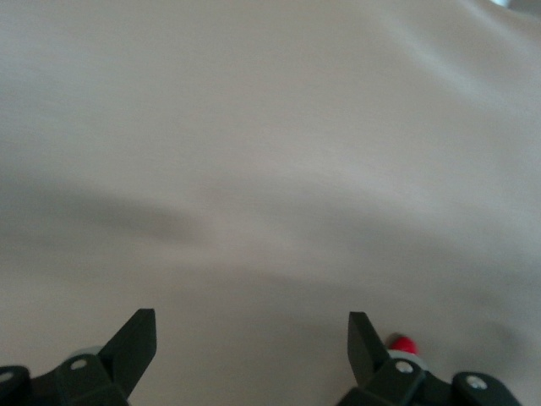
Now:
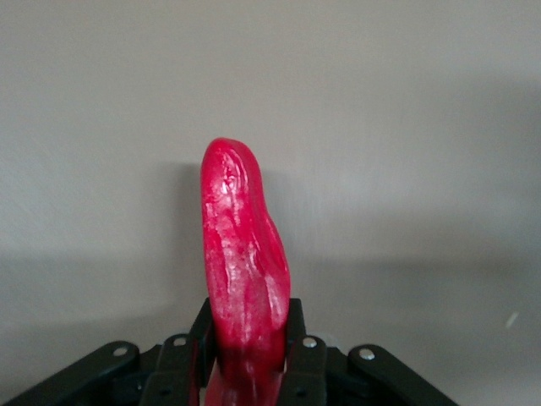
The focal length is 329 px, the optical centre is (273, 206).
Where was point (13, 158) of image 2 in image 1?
[310, 288]
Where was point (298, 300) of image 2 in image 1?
on the gripper
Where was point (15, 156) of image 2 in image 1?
[310, 287]
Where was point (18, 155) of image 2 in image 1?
[312, 286]
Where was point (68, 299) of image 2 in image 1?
[314, 363]
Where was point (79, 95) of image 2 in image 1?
[348, 254]
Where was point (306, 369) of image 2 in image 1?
on the gripper
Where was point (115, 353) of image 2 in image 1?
on the gripper
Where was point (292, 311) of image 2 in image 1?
on the gripper
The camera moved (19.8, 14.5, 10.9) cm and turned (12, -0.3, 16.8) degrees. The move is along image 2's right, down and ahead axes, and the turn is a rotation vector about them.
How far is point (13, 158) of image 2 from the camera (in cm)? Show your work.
Match in image 1: (310, 288)
Lens distortion: small
Without the rotation = (310, 288) rotated by (-12, 0.3, -16.8) degrees = (349, 349)
Shift in x = 349 − 13 = 336 px
Pixels from centre = 349 − 273 = 76 px
Depth = (focal length × move right − pixels from centre × move ahead) / shift = (329 × 19.8 − 76 × 10.9) / 336 = (6514.2 − 828.4) / 336 = 5685.8 / 336 = 16.9 cm
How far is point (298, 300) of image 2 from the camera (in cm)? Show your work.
Match in image 1: it moves with the camera, so can't triangulate
Depth by eye ≈ 15.9 cm
